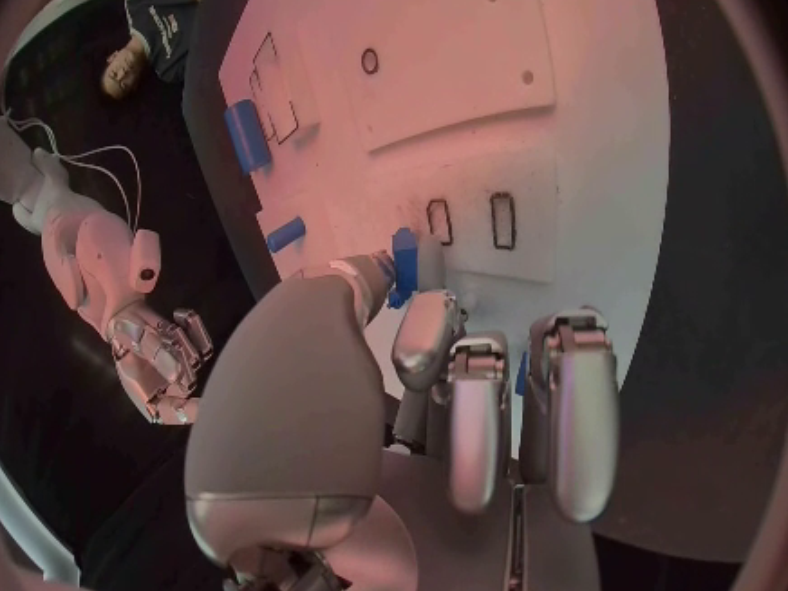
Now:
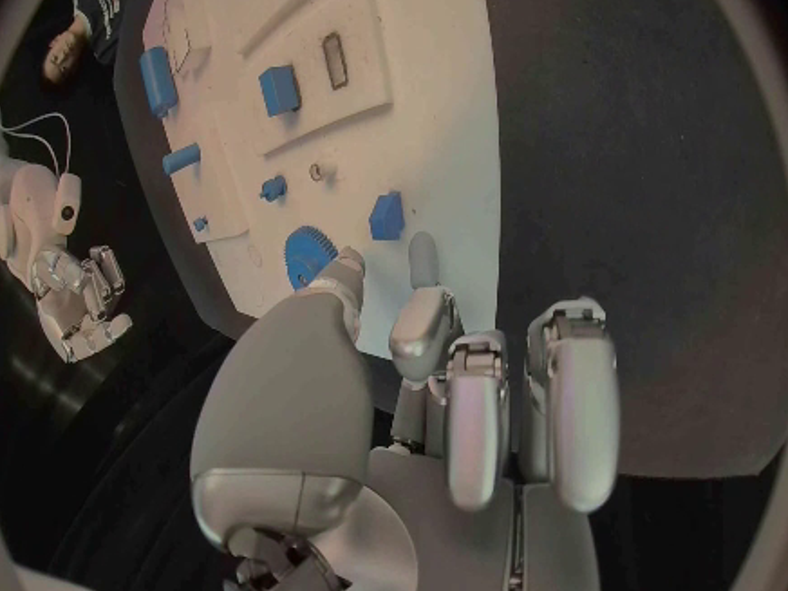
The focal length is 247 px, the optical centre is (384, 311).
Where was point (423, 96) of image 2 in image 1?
[582, 282]
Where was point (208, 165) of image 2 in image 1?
[314, 242]
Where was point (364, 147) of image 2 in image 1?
[512, 301]
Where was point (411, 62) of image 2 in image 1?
[578, 248]
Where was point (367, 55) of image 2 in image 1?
[539, 231]
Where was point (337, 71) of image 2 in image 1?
[502, 233]
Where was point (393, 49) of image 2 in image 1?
[563, 229]
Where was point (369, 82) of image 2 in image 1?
[536, 258]
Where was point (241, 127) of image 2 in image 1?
[360, 222]
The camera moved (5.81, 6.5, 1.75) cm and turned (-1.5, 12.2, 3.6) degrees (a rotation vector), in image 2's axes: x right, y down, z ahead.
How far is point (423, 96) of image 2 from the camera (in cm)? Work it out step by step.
Match in image 1: (582, 282)
Lens distortion: too large to triangulate
Depth ≈ 10.4 cm
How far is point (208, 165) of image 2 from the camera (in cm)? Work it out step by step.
Match in image 1: (314, 242)
Lens distortion: too large to triangulate
Depth ≈ 19.4 cm
